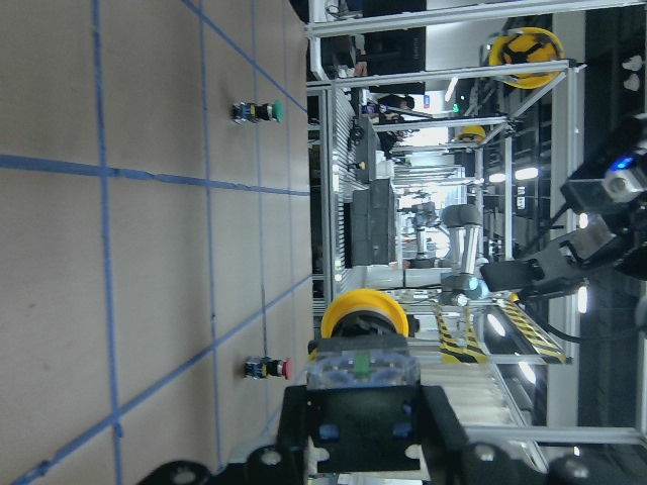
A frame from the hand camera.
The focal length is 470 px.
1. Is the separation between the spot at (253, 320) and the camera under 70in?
yep
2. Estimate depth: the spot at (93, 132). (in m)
about 0.480m
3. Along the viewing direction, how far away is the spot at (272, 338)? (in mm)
about 1071mm
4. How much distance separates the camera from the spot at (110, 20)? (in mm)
about 515mm
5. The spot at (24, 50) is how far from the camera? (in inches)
about 15.3in
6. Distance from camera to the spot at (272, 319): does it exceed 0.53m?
yep
